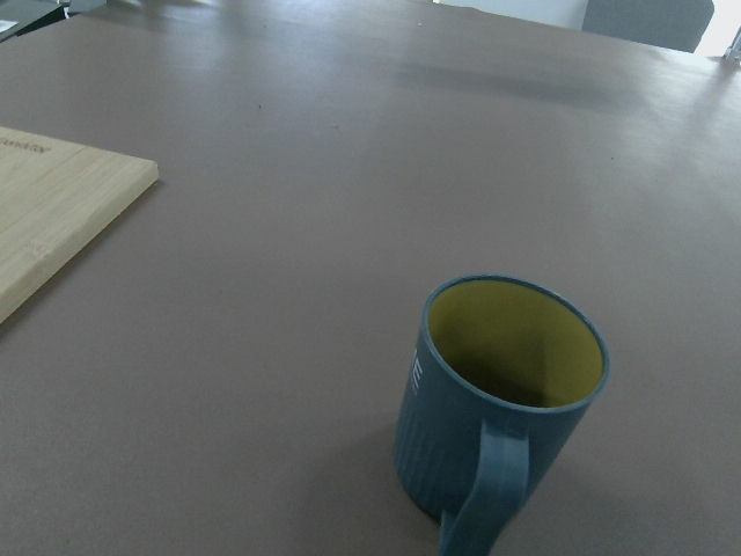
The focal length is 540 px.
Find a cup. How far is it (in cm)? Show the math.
Pixel: (511, 365)
Edge pixels: (411, 496), (549, 292)
Apparent size = √((549 - 411)² + (496 - 292)²) = 246 px
Actual size ≈ 11.9 cm
Depth = focal length · actual size / apparent size = 540 · 11.9 / 246 = 26.1 cm
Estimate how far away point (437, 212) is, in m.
0.493
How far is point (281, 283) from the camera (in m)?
0.384
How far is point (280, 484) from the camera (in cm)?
26.3
